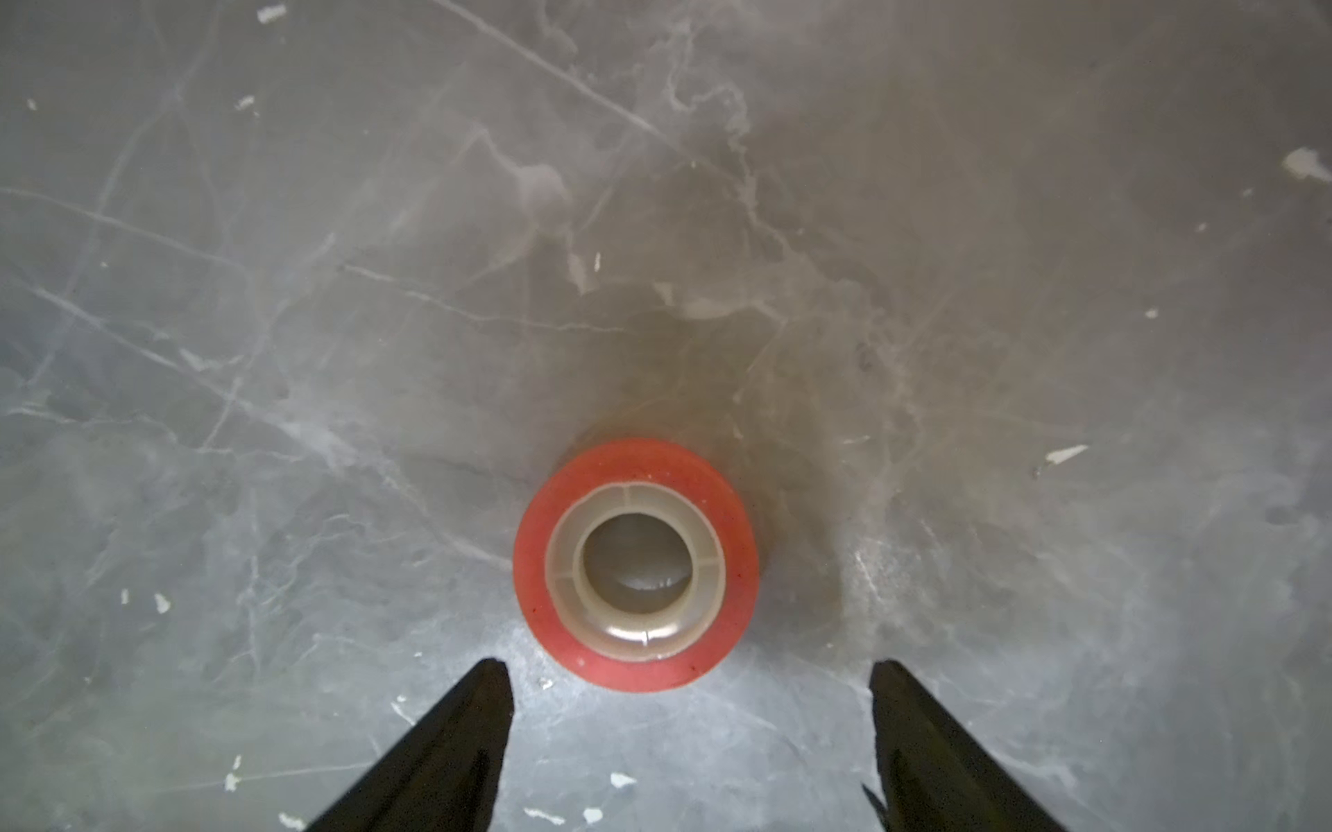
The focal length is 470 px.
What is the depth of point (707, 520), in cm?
10.2
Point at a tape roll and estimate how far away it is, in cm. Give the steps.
Pixel: (631, 651)
Endpoints: (550, 479), (726, 655)
Apparent size = sqrt((726 - 550)^2 + (655 - 479)^2) = 249 px
Physical size: about 5.6 cm
Distance = focal length * physical size / apparent size = 470 * 5.6 / 249 = 10.6 cm
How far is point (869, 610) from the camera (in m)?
0.111
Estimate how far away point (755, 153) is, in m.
0.097
